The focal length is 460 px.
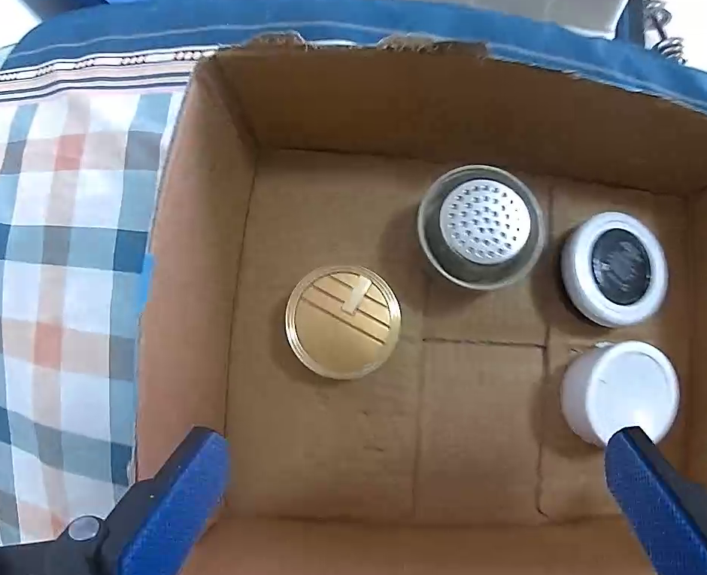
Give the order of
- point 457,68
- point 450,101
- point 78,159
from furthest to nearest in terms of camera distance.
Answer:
point 78,159
point 450,101
point 457,68

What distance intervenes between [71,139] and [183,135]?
7.48 inches

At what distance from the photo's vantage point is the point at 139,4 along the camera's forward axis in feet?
1.062

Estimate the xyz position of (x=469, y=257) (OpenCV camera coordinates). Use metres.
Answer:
(0.058, -0.015, 0.223)

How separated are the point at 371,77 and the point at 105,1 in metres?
0.474

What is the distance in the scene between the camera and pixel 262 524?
24.3 centimetres

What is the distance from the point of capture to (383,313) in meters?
0.245

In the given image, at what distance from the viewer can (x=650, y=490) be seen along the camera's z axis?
7.6 cm

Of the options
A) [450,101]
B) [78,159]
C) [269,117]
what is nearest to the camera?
[450,101]

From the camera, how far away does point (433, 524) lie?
9.91 inches

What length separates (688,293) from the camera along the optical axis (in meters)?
0.264

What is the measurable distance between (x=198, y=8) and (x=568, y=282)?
0.351 m

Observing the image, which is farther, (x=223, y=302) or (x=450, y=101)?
(x=223, y=302)

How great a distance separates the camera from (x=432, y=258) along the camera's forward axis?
0.235 metres

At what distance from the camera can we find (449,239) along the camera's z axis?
225mm

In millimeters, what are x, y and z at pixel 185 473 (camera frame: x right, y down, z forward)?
(-39, 42, 94)

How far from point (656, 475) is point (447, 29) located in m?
0.323

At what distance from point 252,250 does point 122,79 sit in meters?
0.187

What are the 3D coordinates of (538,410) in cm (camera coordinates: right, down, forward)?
(11.3, 7.7, 26.0)

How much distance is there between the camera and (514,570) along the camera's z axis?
0.189 metres

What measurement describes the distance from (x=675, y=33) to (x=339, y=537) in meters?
1.643

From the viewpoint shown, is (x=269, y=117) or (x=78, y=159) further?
(x=78, y=159)

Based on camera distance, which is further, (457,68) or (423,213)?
(423,213)
